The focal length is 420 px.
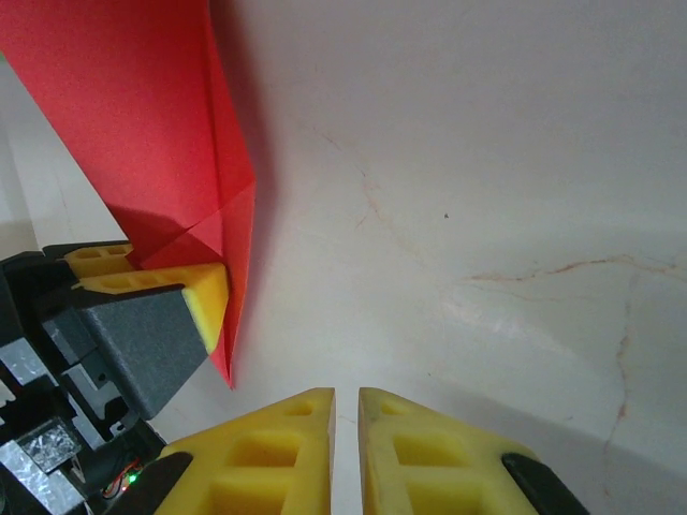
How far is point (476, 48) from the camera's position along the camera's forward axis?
0.096 meters

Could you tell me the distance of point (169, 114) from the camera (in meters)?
0.152

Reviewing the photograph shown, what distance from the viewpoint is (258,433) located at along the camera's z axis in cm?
7.1

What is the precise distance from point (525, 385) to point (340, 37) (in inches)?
4.33

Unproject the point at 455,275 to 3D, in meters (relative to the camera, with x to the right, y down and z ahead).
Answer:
(0.031, 0.005, 0.116)

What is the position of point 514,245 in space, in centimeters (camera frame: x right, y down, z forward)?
(4.2, -0.3, 10.2)

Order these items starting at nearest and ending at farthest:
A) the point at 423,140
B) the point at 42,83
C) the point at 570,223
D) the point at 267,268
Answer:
1. the point at 570,223
2. the point at 423,140
3. the point at 42,83
4. the point at 267,268

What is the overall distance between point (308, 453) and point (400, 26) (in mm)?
102

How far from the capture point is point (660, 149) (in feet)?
0.254

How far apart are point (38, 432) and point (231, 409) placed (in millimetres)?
125

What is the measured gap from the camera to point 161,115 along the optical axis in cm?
15.1

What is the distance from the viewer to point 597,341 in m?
0.094

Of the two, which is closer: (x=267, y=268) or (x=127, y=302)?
(x=127, y=302)

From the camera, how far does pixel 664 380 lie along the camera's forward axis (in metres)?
0.087

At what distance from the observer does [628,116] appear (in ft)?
0.261

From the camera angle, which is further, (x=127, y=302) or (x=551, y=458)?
(x=127, y=302)

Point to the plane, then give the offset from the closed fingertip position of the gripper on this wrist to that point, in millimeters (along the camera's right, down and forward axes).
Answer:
[129,107], offset (-75, -86, 52)

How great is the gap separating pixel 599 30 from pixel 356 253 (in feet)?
0.283
